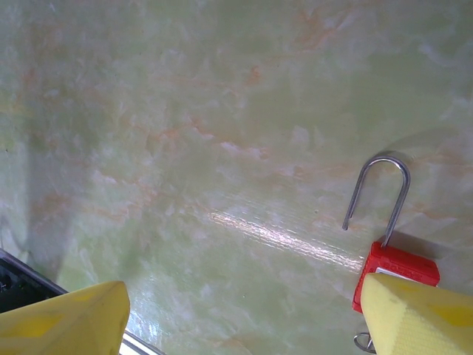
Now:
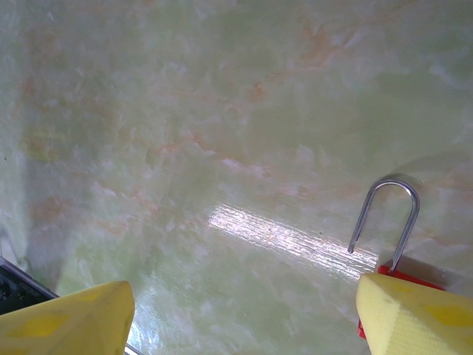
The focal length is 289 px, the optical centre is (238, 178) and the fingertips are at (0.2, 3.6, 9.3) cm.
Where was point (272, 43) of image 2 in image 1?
[268, 27]
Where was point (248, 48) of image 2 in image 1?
[245, 33]
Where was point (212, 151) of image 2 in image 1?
[210, 135]
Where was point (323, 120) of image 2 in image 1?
[317, 101]
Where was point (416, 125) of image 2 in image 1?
[406, 103]
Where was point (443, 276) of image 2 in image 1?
[434, 249]
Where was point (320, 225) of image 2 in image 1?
[315, 204]
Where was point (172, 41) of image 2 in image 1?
[171, 28]
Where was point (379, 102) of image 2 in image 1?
[370, 81]
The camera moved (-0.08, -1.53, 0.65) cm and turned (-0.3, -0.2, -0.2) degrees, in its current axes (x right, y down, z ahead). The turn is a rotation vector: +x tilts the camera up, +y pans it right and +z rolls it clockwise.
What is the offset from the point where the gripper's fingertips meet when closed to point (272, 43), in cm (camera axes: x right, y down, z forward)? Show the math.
Match in image 1: (268, 27)
Lens distortion: small
With the camera's turn undone = (268, 27) rotated by (0.3, 0.2, 0.2) degrees = (270, 25)
Shift in y = 25 - 43 = -18 px
Pixels from centre = 25 - 178 = -153 px
Depth = (focal length * move down - pixels from centre * move ahead) / shift = (289 * (-1.53) - (-153) * 0.65) / (-18) = (-442.17 - (-99.45)) / (-18) = -342.72 / (-18) = 19.0 cm
Right of the camera = (x - centre x) * depth / focal length = (272 - 238) * 19.0 / 289 = 2.2 cm
Down from the camera = (y - centre y) * depth / focal length = (43 - 178) * 19.0 / 289 = -8.9 cm
Offset = (right, down, depth) - fingertips = (2.2, -8.9, 19.0) - (0.2, 3.6, 9.3) = (2.0, -12.5, 9.7) cm
Between the fingers? no
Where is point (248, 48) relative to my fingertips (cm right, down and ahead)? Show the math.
Match in image 1: (245, 33)
Lens distortion: small
With the camera's turn undone = (245, 33) rotated by (0.3, 0.2, 0.2) degrees = (247, 31)
Shift in y = 31 - 48 = -17 px
Pixels from centre = 31 - 178 = -147 px
Depth = (focal length * move down - pixels from centre * move ahead) / shift = (289 * (-1.53) - (-147) * 0.65) / (-17) = (-442.17 - (-95.55)) / (-17) = -346.62 / (-17) = 20.4 cm
Right of the camera = (x - centre x) * depth / focal length = (248 - 238) * 20.4 / 289 = 0.7 cm
Down from the camera = (y - centre y) * depth / focal length = (48 - 178) * 20.4 / 289 = -9.2 cm
Offset = (right, down, depth) - fingertips = (0.7, -9.2, 20.4) - (0.2, 3.6, 9.3) = (0.5, -12.8, 11.1) cm
Between the fingers? no
